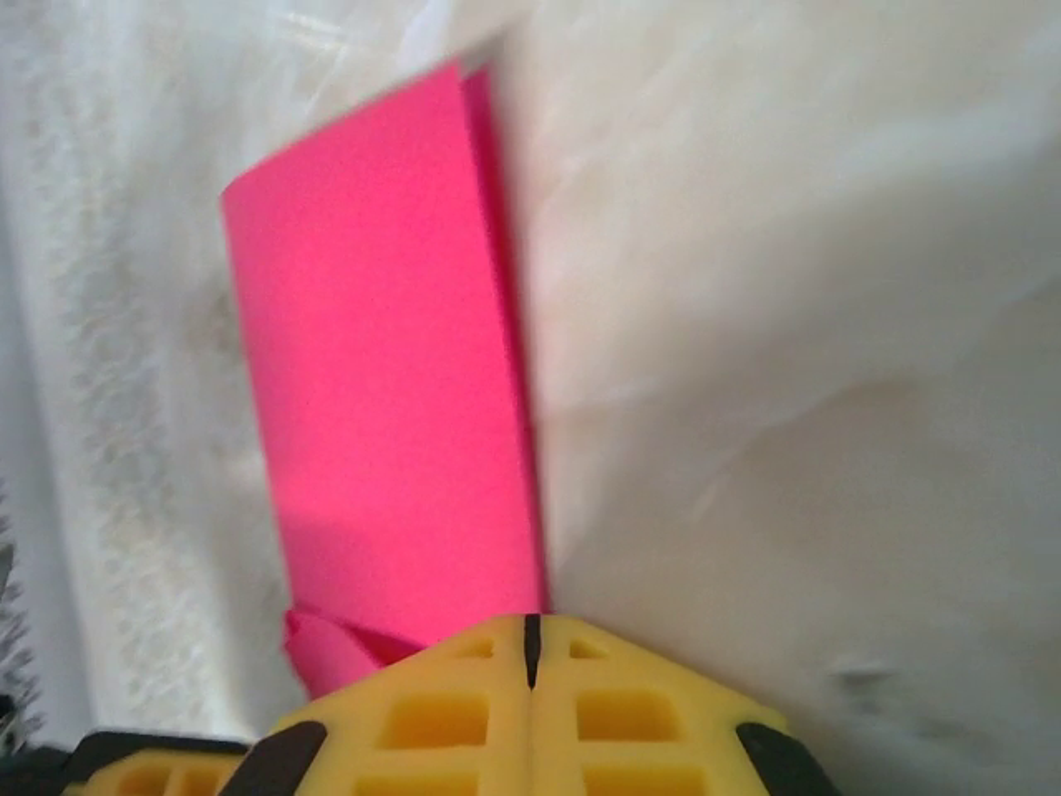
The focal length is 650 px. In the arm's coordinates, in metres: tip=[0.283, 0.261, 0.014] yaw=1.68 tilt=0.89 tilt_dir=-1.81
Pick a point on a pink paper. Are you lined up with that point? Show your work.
Pink paper: pixel (382, 339)
Spot straight below the gripper: (556, 641)
Offset right in the image ≈ -0.042 m
Offset up in the image ≈ 0.042 m
Image right, in the arm's axes = (cos(yaw), sin(yaw)) = (cos(1.68), sin(1.68)) = (-0.109, 0.994)
Image up, in the arm's axes = (-sin(yaw), cos(yaw)) = (-0.994, -0.109)
Move = offset right × image right + offset up × image up = -0.042 × (-0.109, 0.994) + 0.042 × (-0.994, -0.109) = (-0.037, -0.046) m
New position = tip + move = (0.283, 0.261) + (-0.037, -0.046) = (0.246, 0.215) m
Length of the move = √((-0.037)² + (-0.046)²) = 0.059 m
Lined up (within 0.02 m)? 0.059 ≥ 0.02, so no
